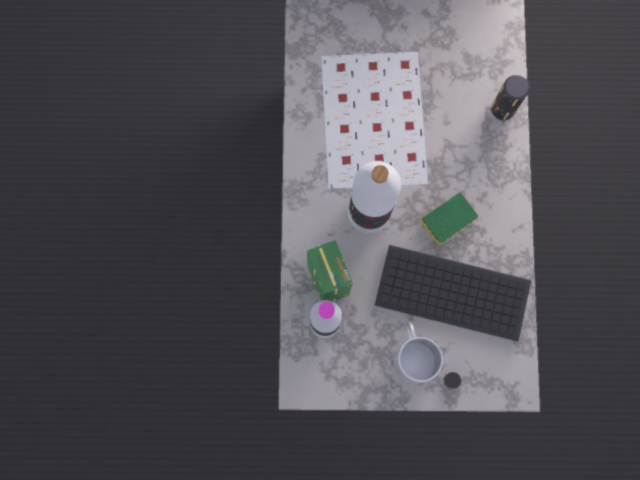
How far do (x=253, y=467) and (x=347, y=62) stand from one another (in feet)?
4.046

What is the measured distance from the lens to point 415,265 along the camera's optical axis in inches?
71.72

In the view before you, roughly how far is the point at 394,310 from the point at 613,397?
1094mm

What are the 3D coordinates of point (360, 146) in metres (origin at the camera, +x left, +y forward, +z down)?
(-0.086, 1.888, -0.199)

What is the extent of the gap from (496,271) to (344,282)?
0.362 metres

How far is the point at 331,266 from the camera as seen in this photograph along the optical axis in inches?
65.27

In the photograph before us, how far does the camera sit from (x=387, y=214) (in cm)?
171.8

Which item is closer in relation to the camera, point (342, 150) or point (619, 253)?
point (342, 150)

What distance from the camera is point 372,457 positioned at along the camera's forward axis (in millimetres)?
2550

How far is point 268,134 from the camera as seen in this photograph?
2.737 metres

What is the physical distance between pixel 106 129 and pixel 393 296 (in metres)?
1.310

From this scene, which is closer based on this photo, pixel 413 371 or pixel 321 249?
pixel 321 249

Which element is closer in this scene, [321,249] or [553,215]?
[321,249]

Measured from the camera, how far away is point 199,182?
2705 millimetres

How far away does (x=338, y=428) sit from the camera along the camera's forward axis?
2.565 meters

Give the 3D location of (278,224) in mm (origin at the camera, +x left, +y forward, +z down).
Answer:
(126, 2681, -47)

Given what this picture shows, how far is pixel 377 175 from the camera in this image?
155.4cm

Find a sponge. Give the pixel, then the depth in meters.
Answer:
(449, 218), 1.833 meters
